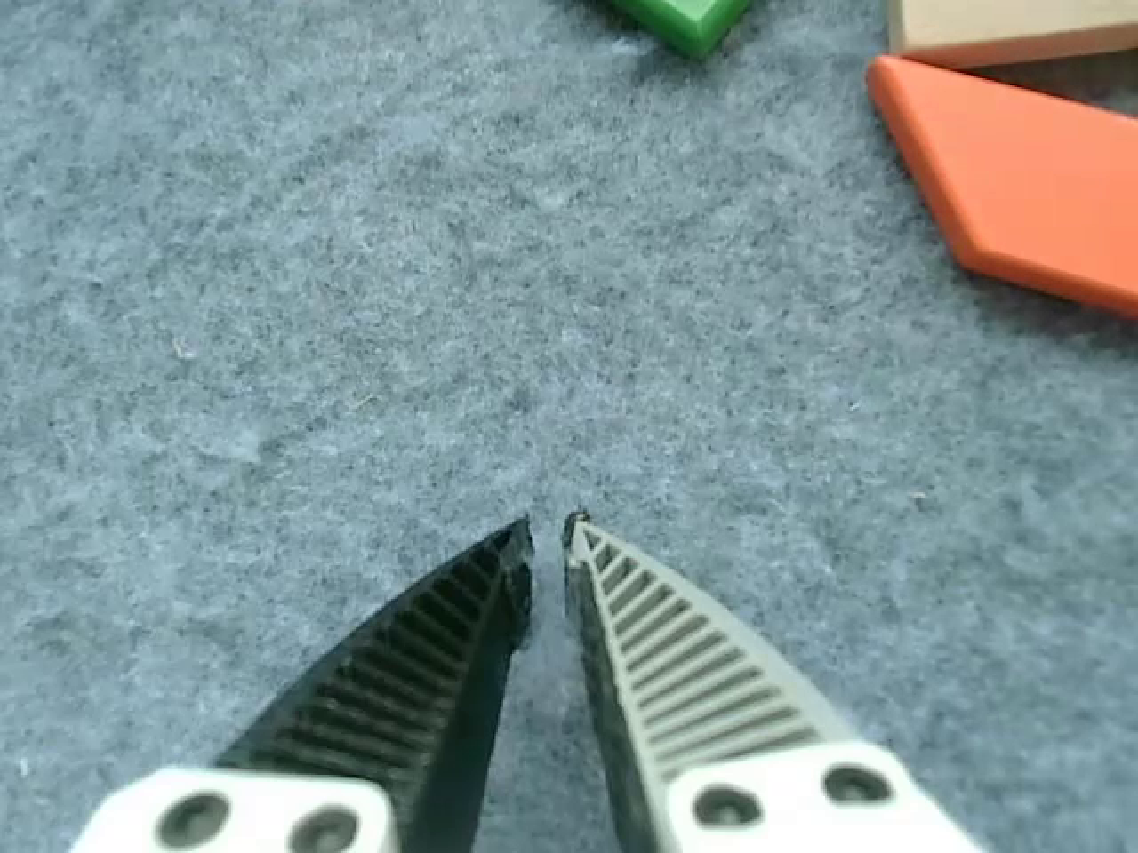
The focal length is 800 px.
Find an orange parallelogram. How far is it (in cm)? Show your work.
Location: (1025, 176)
Edges: (982, 272), (1028, 92)
Span in pixels = sqrt((1028 - 982)^2 + (272 - 92)^2) = 186 px
Physical span: about 2.6 cm
Distance = focal length * physical span / span in pixels = 800 * 2.6 / 186 = 11.2 cm
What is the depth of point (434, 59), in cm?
14.0
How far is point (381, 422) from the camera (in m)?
0.138
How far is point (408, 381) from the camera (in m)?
0.138
